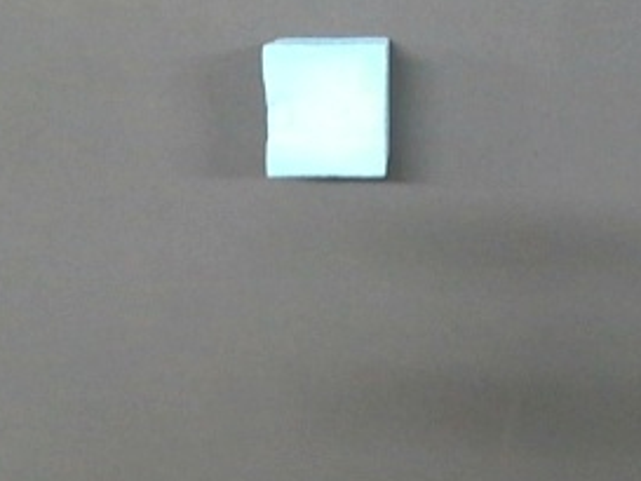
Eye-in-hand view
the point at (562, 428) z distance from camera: 52.2 centimeters.
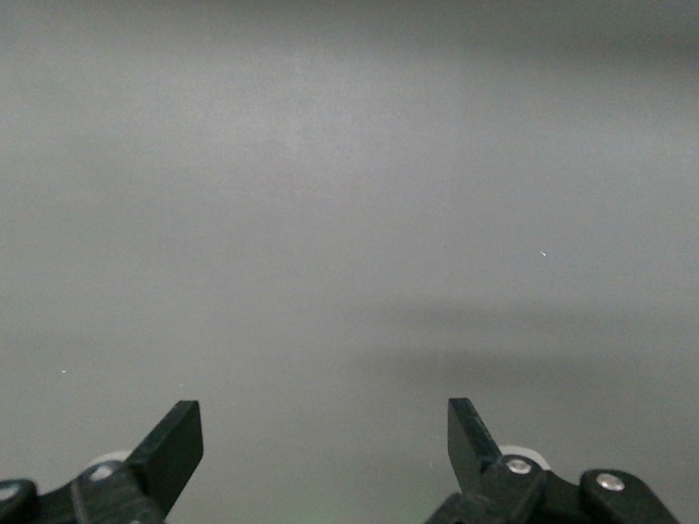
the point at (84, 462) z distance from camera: 66.0 centimeters.
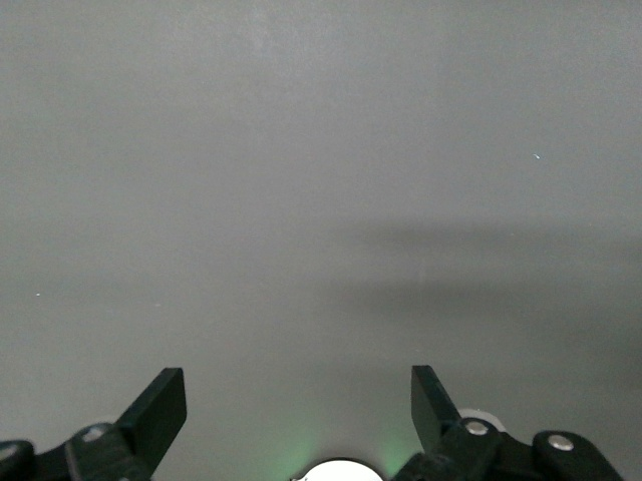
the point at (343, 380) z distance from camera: 57.7 centimeters.
